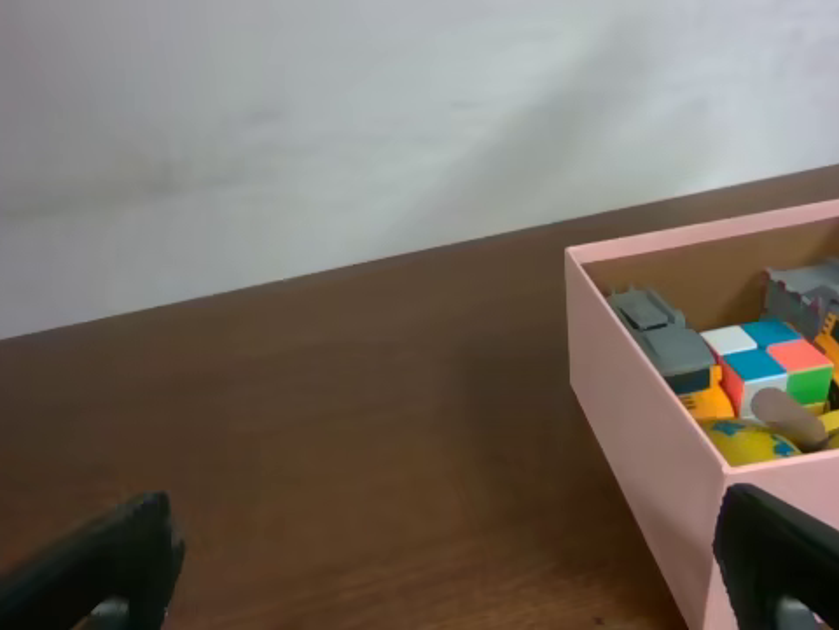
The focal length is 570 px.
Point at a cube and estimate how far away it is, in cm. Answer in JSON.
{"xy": [797, 357], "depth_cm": 30.5}
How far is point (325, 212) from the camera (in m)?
0.596
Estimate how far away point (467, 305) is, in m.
0.513
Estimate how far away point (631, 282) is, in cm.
35.5
